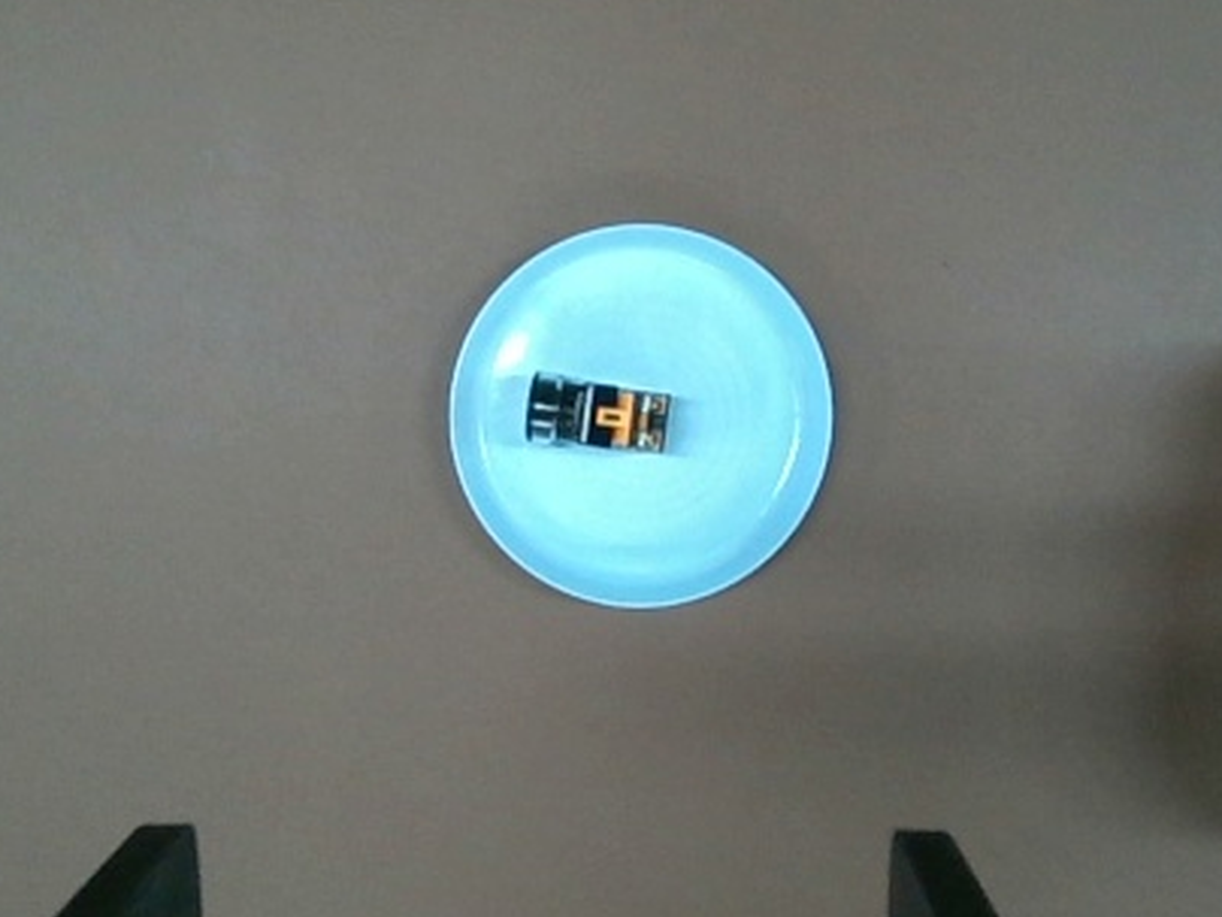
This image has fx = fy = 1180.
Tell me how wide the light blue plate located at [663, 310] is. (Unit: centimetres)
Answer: 18.6 cm
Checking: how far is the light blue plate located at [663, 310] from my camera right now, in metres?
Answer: 0.583 m
